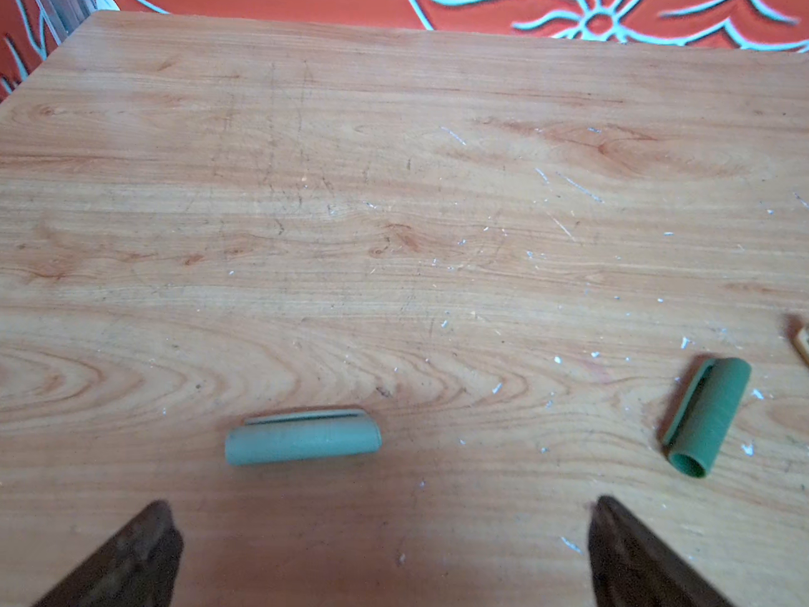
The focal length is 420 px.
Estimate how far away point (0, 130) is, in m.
0.28
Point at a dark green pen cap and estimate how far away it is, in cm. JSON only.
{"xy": [692, 439], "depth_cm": 16.5}
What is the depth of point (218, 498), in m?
0.16
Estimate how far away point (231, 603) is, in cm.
14.0
